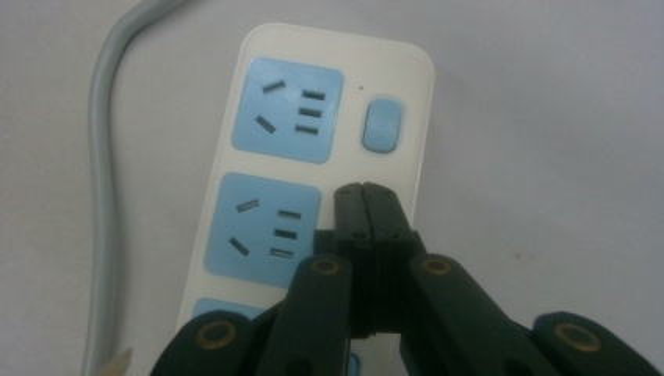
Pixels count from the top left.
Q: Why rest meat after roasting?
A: Resting helps the meat hold on to its juices when it is cut.
Q: I want to know how far pixel (240, 96) is from the camera. I need it in centimetres.
A: 11.8 cm, roughly.
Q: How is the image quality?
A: The image is dim and slightly soft, with muted colours.
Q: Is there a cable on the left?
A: Yes, a grey one.
Q: What distance separates the small blue switch at (382, 124) from the camera (centimetres)?
A: Around 11.5 cm.
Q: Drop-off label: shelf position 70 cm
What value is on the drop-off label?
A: The drop-off label says 70 cm.
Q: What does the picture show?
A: A black gripper is over a white power strip with blue socket panels, lying on a pale surface.
